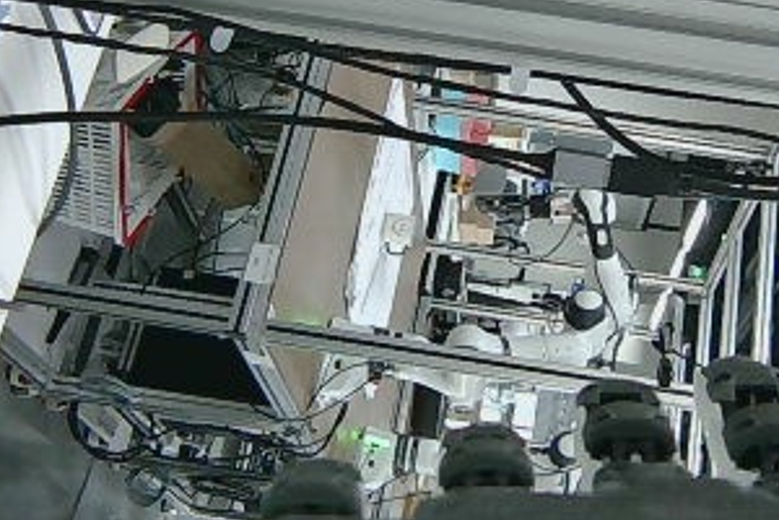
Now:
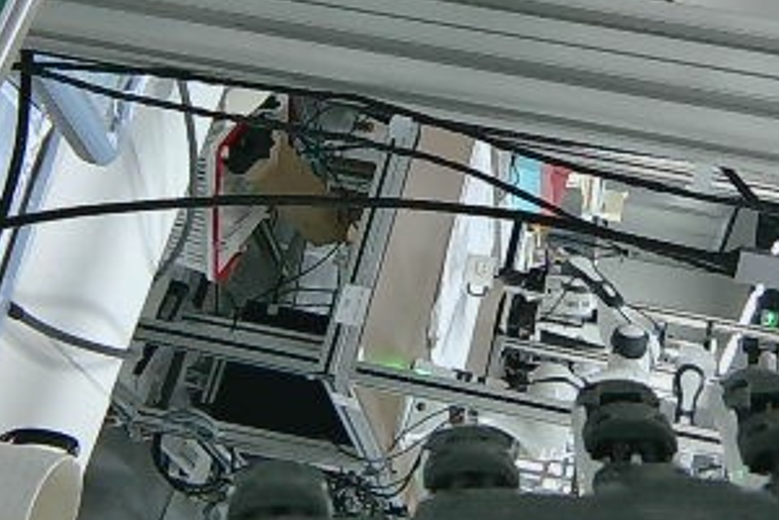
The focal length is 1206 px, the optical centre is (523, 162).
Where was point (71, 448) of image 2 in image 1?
out of view
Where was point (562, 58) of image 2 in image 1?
out of view
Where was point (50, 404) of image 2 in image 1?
out of view
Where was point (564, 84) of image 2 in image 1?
out of view
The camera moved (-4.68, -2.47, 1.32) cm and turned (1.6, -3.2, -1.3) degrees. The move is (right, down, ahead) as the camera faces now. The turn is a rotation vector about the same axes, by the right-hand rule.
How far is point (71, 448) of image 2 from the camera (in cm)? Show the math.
In image 1: out of view, so can't triangulate
Depth: about 92.7 cm
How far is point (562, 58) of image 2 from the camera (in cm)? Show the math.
In image 1: out of view, so can't triangulate
Depth: about 49.4 cm
